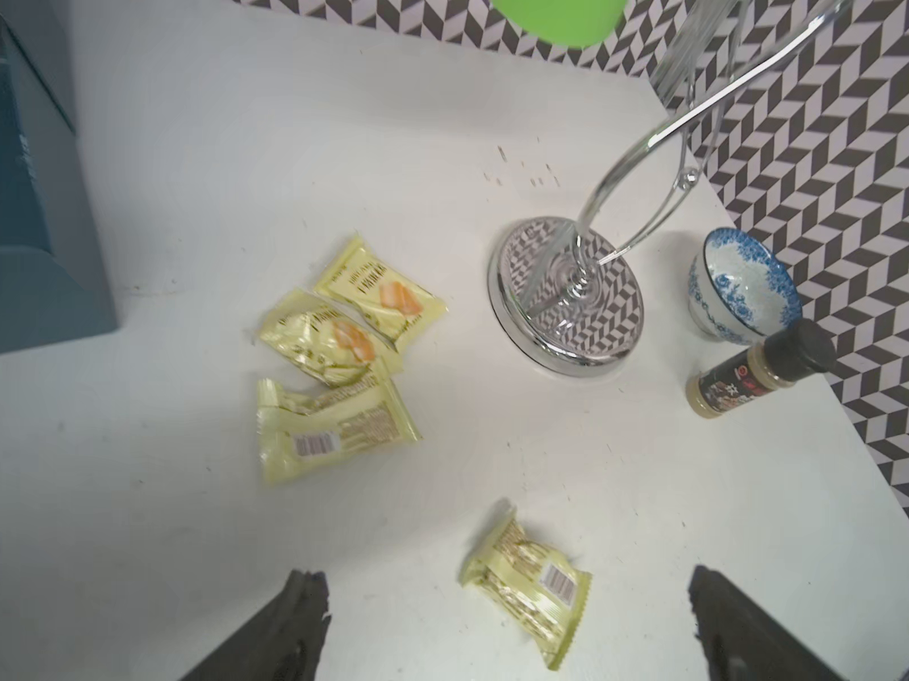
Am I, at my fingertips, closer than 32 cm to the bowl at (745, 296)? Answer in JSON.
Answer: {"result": false}
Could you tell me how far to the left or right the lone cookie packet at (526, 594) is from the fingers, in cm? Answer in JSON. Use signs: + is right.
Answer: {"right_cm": 2.5}
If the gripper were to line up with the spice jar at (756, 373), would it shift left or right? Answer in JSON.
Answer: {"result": "right"}
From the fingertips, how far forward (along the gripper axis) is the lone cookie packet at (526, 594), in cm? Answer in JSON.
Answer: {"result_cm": 8.2}
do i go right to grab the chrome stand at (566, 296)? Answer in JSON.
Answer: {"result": true}
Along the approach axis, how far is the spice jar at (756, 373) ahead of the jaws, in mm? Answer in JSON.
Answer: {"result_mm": 203}
